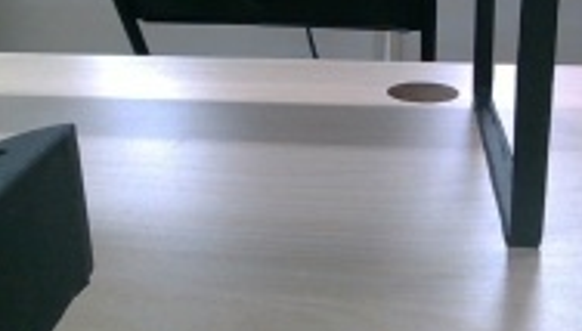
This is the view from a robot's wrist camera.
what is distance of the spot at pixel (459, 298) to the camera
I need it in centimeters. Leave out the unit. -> 23.8
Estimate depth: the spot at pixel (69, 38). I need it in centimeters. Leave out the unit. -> 163.8
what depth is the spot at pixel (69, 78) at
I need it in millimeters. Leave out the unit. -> 517
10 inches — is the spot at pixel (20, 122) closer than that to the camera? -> Nope.
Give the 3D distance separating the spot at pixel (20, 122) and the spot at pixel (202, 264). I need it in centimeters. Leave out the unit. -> 22.2
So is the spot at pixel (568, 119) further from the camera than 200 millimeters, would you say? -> Yep.
